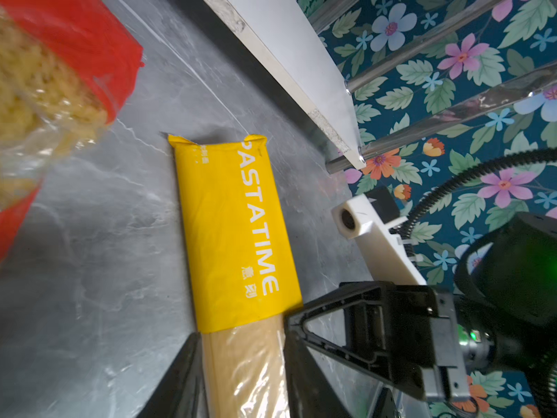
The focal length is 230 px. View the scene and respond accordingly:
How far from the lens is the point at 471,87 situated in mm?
511

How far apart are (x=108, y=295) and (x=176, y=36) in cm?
24.5

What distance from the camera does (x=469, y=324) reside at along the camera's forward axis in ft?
0.615

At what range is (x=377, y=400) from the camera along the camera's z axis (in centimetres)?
38.5

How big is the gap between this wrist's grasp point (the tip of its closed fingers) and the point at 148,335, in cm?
9.1

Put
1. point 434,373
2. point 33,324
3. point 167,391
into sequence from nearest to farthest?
point 167,391
point 33,324
point 434,373

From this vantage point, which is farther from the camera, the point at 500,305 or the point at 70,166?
the point at 500,305

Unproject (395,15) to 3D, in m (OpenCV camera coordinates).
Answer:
(0.252, -0.401, 0.564)

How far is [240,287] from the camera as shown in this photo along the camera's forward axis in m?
0.178

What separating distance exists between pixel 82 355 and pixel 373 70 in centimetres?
58.3

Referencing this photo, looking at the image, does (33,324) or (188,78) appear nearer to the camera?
(33,324)

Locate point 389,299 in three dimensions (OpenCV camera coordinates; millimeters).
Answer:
(83, 65, 192)

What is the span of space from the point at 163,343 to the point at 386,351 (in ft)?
0.522

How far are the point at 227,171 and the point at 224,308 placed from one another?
104mm

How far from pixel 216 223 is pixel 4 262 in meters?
0.122

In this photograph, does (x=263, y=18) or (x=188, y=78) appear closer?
(x=188, y=78)

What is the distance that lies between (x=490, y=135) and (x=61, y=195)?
2.163 feet

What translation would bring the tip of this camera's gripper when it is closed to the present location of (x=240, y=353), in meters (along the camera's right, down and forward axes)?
(-0.014, 0.047, 0.074)

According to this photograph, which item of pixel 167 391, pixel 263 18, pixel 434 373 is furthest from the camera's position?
pixel 263 18

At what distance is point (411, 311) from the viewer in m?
0.187

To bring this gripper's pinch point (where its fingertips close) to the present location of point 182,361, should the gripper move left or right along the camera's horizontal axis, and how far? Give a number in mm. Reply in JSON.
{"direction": "left", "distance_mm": 17}

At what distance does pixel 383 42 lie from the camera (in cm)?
58.0

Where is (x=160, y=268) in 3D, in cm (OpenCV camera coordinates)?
(-8.7, 4.1, 16.0)

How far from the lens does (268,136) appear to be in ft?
1.103

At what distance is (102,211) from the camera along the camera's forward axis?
138mm

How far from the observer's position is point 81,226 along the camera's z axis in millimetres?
127

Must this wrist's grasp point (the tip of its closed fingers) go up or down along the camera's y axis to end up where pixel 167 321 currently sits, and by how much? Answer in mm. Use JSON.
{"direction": "down", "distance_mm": 22}
